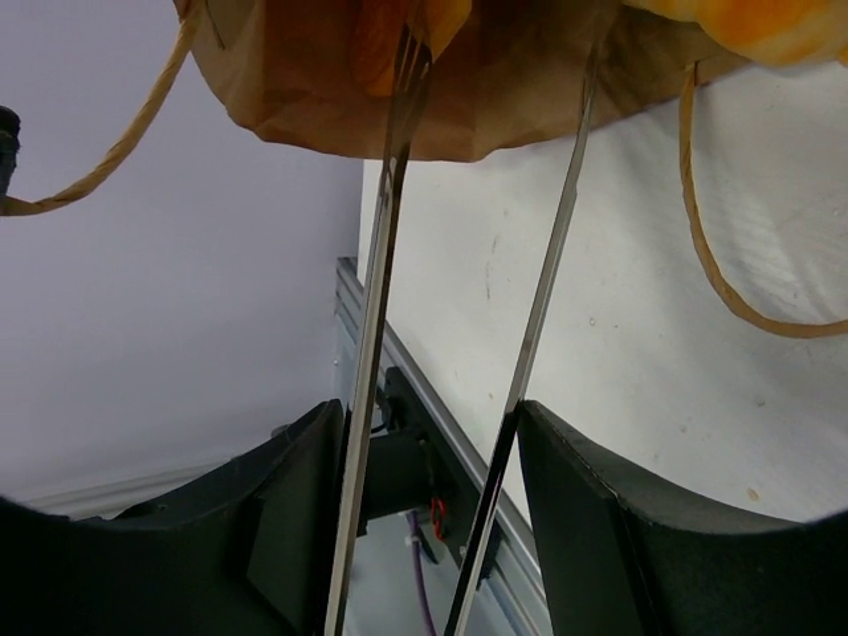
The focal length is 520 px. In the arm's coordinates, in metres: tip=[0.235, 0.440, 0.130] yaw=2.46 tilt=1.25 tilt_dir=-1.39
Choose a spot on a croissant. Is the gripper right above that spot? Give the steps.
Croissant: at (770, 32)
Going straight down, the gripper lands at: (713, 348)
Error right in the image ≈ 0.027 m
Error up in the image ≈ 0.097 m
Image right, in the arm's axes = (cos(yaw), sin(yaw)) = (cos(2.46), sin(2.46)) = (-0.777, 0.630)
Image up, in the arm's axes = (-sin(yaw), cos(yaw)) = (-0.630, -0.777)
Move = error right × image right + error up × image up = 0.027 × (-0.777, 0.630) + 0.097 × (-0.630, -0.777) = (-0.082, -0.058) m
New position = tip + move = (0.235, 0.440) + (-0.082, -0.058) = (0.153, 0.382) m
Distance to move = √((-0.082)² + (-0.058)²) = 0.100 m
Lined up (within 0.02 m)? 0.100 ≥ 0.02, so no
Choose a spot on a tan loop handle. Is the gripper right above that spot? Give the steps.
Tan loop handle: at (790, 330)
Going straight down, the gripper lands at: (713, 348)
Error right in the image ≈ 0.027 m
Error up in the image ≈ 0.013 m
Image right, in the arm's axes = (cos(yaw), sin(yaw)) = (cos(2.46), sin(2.46)) = (-0.777, 0.630)
Image up, in the arm's axes = (-sin(yaw), cos(yaw)) = (-0.630, -0.777)
Move = error right × image right + error up × image up = 0.027 × (-0.777, 0.630) + 0.013 × (-0.630, -0.777) = (-0.029, 0.007) m
New position = tip + move = (0.235, 0.440) + (-0.029, 0.007) = (0.206, 0.447) m
Distance to move = √((-0.029)² + 0.007²) = 0.030 m
Lined up (within 0.02 m)? 0.030 ≥ 0.02, so no
